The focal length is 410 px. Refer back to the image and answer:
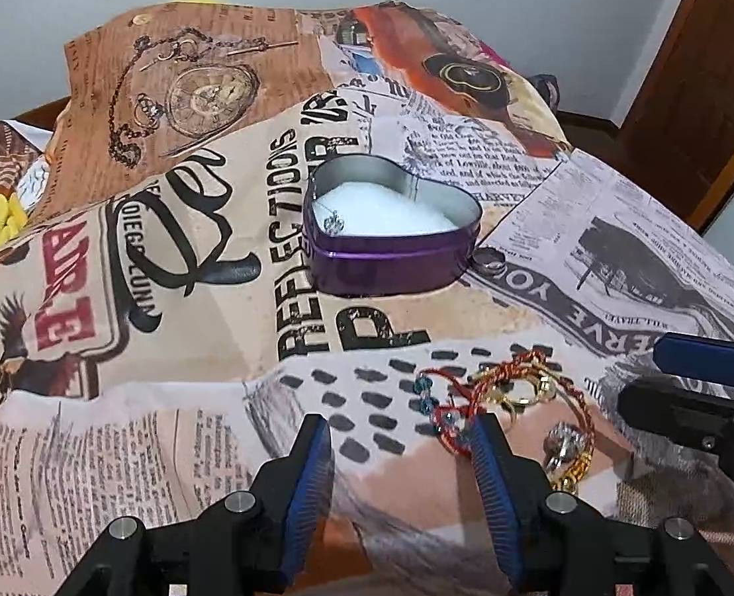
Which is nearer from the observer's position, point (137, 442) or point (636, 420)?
point (636, 420)

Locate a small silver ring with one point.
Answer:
(491,261)

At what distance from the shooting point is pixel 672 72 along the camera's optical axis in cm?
132.6

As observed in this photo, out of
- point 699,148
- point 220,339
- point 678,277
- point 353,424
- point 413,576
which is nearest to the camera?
point 413,576

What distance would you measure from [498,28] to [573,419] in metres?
1.70

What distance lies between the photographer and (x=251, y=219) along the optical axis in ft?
0.81

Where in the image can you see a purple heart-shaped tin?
(394,229)

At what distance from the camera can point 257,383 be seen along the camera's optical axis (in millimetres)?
170

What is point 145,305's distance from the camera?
0.21 meters

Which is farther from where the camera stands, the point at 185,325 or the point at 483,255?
the point at 483,255

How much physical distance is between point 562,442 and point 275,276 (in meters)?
0.17

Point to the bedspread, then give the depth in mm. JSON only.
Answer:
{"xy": [136, 360], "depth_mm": 183}

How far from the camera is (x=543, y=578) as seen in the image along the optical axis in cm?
5.7

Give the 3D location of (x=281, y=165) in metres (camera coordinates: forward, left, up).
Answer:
(0.268, 0.060, 0.092)

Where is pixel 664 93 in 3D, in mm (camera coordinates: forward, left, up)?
(1420, -1427, 1051)

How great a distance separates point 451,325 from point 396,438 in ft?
0.23

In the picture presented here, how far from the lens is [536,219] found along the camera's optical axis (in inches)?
10.58

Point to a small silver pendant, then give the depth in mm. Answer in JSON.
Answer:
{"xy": [335, 221], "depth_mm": 210}

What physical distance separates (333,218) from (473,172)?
0.15 meters

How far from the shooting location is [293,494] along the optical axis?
0.269 feet

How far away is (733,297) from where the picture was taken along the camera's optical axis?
0.23 m
